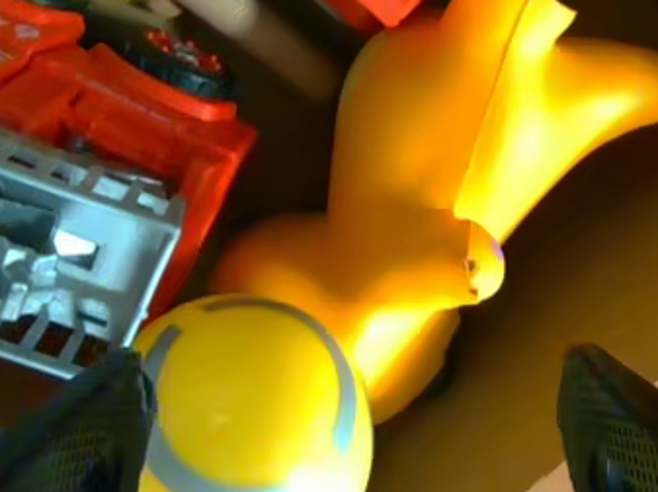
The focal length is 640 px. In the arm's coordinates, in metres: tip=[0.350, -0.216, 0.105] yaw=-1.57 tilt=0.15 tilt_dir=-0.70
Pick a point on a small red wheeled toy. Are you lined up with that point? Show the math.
Small red wheeled toy: pixel (20, 147)
Going straight down, the gripper lands at: (330, 207)
Offset right in the image ≈ -0.056 m
Offset up in the image ≈ 0.027 m
Image right, in the arm's axes = (cos(yaw), sin(yaw)) = (cos(-1.57), sin(-1.57)) = (0.001, -1.000)
Image up, in the arm's axes = (-sin(yaw), cos(yaw)) = (1.000, 0.001)
Move = offset right * image right + offset up * image up = -0.056 * (0.001, -1.000) + 0.027 * (1.000, 0.001) = (0.027, 0.056) m
Goal = tip + move = (0.350, -0.216) + (0.027, 0.056) = (0.377, -0.160) m
Distance to move = sqrt(0.027^2 + 0.056^2) = 0.062 m
Lined up (within 0.02 m)? 0.062 >= 0.02, so no
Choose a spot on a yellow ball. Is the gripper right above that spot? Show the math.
Yellow ball: pixel (260, 438)
Going straight down, the gripper lands at: (330, 207)
Offset right in the image ≈ -0.015 m
Offset up in the image ≈ -0.021 m
Image right, in the arm's axes = (cos(yaw), sin(yaw)) = (cos(-1.57), sin(-1.57)) = (0.001, -1.000)
Image up, in the arm's axes = (-sin(yaw), cos(yaw)) = (1.000, 0.001)
Move = offset right * image right + offset up * image up = -0.015 * (0.001, -1.000) + (-0.021) * (1.000, 0.001) = (-0.021, 0.015) m
Goal = tip + move = (0.350, -0.216) + (-0.021, 0.015) = (0.329, -0.201) m
Distance to move = sqrt((-0.021)^2 + 0.015^2) = 0.026 m
Lined up (within 0.02 m)? 0.026 >= 0.02, so no
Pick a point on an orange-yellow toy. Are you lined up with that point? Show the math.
Orange-yellow toy: pixel (481, 102)
Going straight down, the gripper lands at: (330, 207)
Offset right in the image ≈ 0.033 m
Offset up in the image ≈ 0.029 m
Image right, in the arm's axes = (cos(yaw), sin(yaw)) = (cos(-1.57), sin(-1.57)) = (0.001, -1.000)
Image up, in the arm's axes = (-sin(yaw), cos(yaw)) = (1.000, 0.001)
Move = offset right * image right + offset up * image up = 0.033 * (0.001, -1.000) + 0.029 * (1.000, 0.001) = (0.029, -0.033) m
Goal = tip + move = (0.350, -0.216) + (0.029, -0.033) = (0.379, -0.249) m
Distance to move = sqrt(0.029^2 + (-0.033)^2) = 0.044 m
Lined up (within 0.02 m)? 0.044 >= 0.02, so no
